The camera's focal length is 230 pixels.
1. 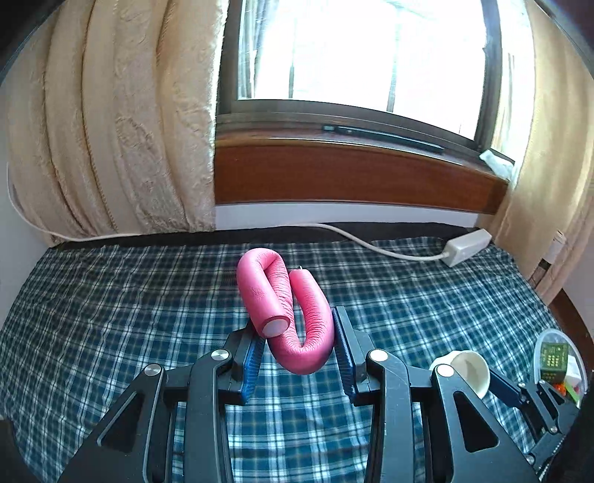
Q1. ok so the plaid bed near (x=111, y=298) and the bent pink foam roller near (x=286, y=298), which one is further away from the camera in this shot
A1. the plaid bed

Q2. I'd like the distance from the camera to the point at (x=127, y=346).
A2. 8.0 inches

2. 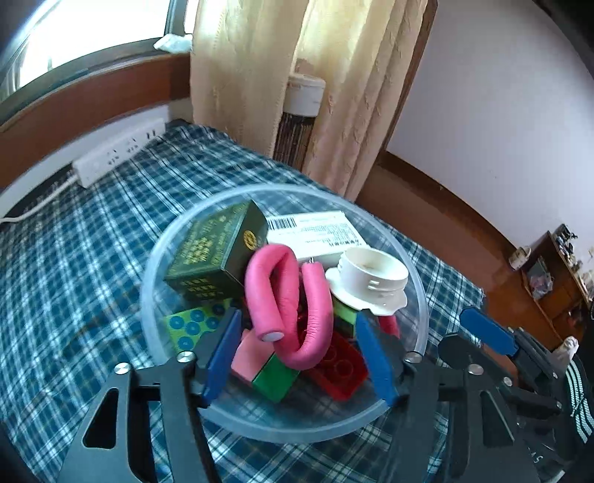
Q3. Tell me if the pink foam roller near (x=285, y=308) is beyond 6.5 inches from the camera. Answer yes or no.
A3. no

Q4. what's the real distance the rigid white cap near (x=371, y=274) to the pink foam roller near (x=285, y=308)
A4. 2.2 inches

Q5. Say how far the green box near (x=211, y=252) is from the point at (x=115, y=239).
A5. 5.7 inches

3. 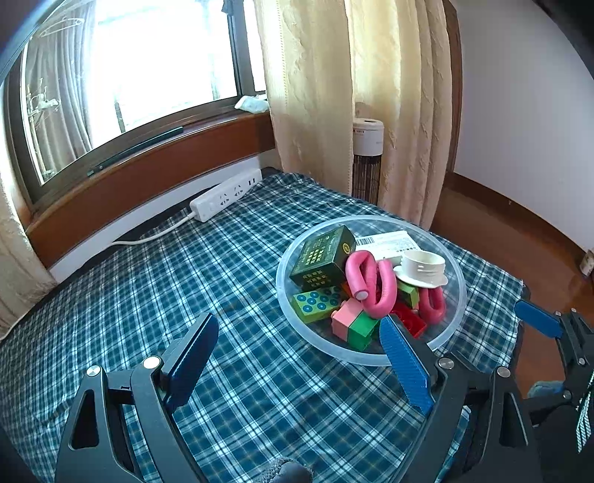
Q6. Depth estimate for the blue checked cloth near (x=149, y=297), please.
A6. 11.3 inches

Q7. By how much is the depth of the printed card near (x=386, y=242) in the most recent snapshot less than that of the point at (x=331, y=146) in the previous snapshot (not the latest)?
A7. 27.1 inches

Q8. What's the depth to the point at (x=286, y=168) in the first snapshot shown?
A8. 14.0 inches

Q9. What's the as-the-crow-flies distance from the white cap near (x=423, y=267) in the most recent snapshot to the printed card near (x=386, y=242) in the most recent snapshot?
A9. 3.5 inches

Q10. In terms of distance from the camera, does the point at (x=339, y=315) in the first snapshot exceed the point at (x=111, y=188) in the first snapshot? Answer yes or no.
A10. no

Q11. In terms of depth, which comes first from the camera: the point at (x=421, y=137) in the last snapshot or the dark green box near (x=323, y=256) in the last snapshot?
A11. the dark green box near (x=323, y=256) in the last snapshot

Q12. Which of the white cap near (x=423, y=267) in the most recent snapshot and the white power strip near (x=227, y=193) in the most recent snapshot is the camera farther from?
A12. the white power strip

